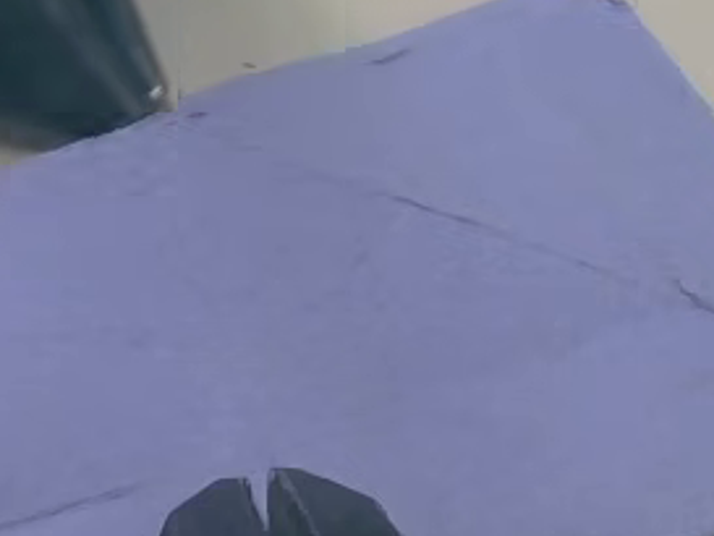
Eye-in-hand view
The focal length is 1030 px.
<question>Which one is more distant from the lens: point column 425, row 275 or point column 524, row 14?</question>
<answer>Point column 524, row 14.</answer>
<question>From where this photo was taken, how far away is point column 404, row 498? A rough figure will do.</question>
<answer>108 mm.</answer>
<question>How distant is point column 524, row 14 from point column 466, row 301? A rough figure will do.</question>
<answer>59 mm.</answer>
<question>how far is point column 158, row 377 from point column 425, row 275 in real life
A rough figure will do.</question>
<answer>36 mm.</answer>
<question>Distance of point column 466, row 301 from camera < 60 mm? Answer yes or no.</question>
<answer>No.</answer>
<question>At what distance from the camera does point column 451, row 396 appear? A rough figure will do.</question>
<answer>119 mm.</answer>
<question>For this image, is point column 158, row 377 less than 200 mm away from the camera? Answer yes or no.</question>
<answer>Yes.</answer>
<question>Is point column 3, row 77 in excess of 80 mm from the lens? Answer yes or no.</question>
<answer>Yes.</answer>
